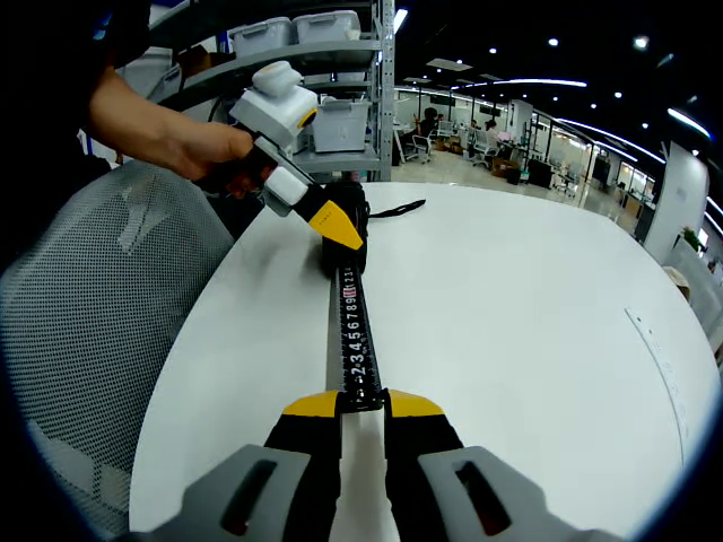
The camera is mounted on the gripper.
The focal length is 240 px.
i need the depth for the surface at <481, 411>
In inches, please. 5.3
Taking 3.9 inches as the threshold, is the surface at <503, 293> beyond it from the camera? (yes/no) Yes
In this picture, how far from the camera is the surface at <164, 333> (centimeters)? 19.2
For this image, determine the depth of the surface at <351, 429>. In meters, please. 0.130
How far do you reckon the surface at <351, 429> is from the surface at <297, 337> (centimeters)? 8.9
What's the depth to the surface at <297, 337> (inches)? 7.4
